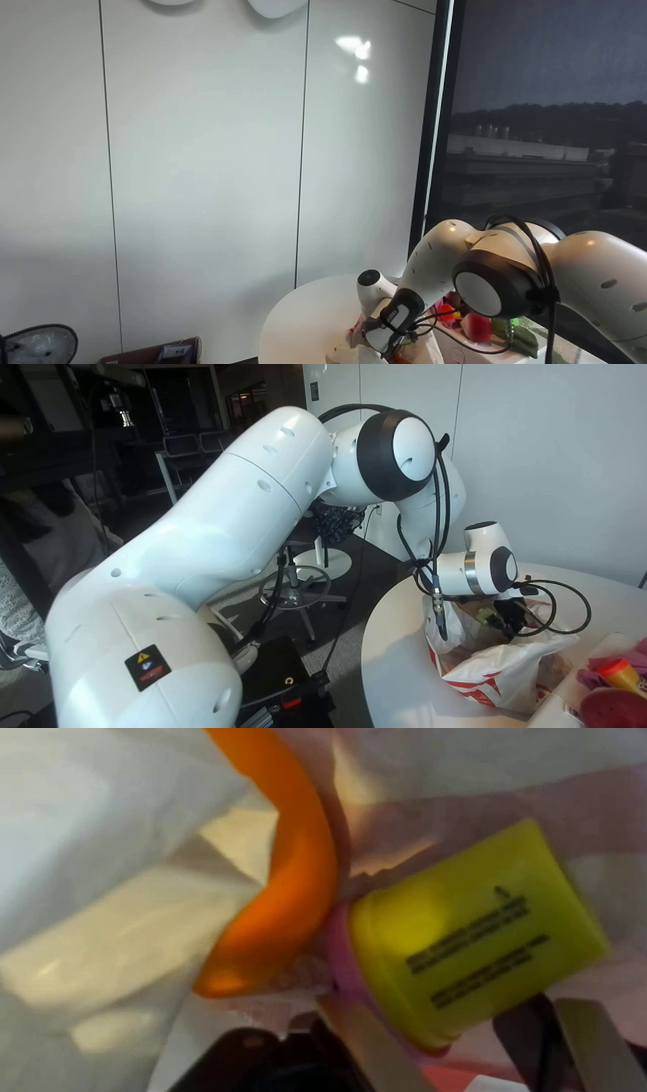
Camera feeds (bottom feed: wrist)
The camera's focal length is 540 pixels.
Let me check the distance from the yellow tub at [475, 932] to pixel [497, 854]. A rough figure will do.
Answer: 2 cm.
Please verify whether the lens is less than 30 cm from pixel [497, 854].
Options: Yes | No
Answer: Yes
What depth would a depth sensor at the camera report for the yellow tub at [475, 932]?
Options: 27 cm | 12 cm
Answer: 12 cm
